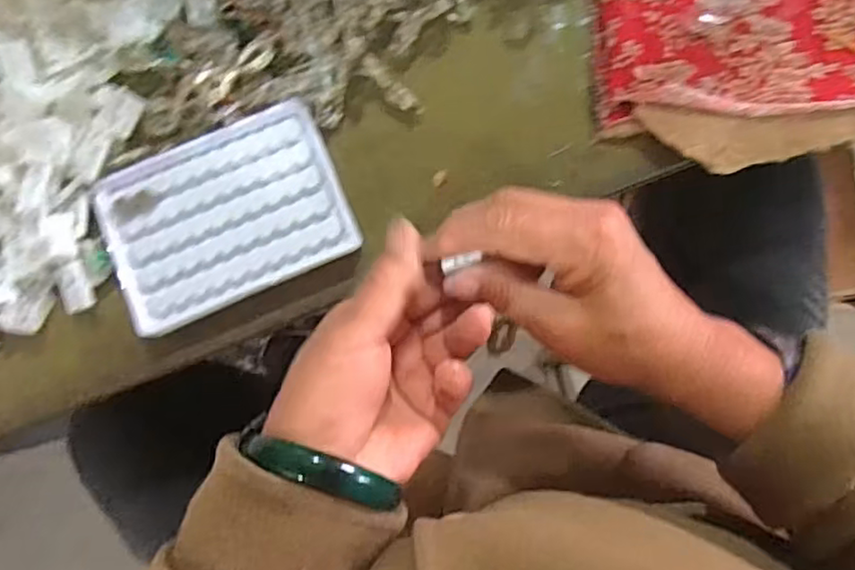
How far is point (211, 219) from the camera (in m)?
0.359
